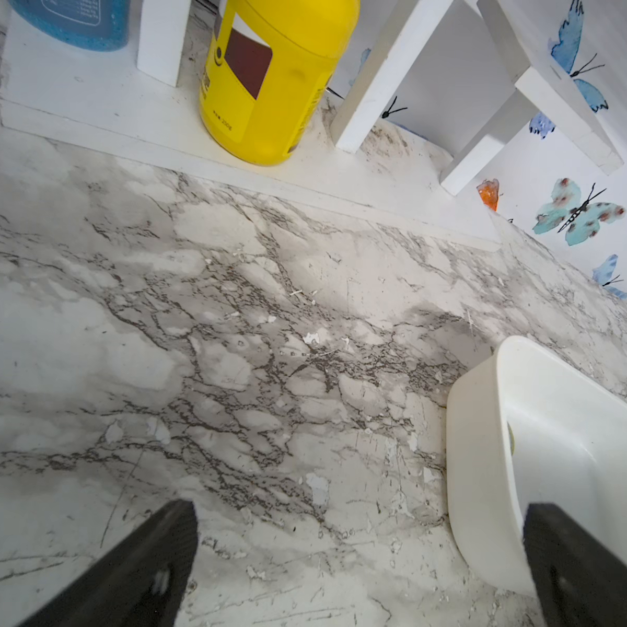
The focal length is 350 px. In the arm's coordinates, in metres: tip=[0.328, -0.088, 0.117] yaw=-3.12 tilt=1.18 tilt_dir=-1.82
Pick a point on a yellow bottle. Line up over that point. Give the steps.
Yellow bottle: at (279, 42)
Spot straight below the gripper: (237, 550)
Error right in the image ~ -0.055 m (measured in the arm's xy plane; from this camera angle, the point appears right of the landing spot)
Error up in the image ~ 0.213 m
Image right, in the arm's axes = (cos(yaw), sin(yaw)) = (cos(-3.12), sin(-3.12)) = (-1.000, -0.022)
Image up, in the arm's axes = (-sin(yaw), cos(yaw)) = (0.022, -1.000)
Move = error right * image right + error up * image up = -0.055 * (-1.000, -0.022) + 0.213 * (0.022, -1.000) = (0.060, -0.212) m
Goal = tip + move = (0.328, -0.088) + (0.060, -0.212) = (0.388, -0.300) m
Distance to move = sqrt(0.060**2 + (-0.212)**2) = 0.220 m
Lined up before moving (within 0.02 m)? 0.220 >= 0.02, so no
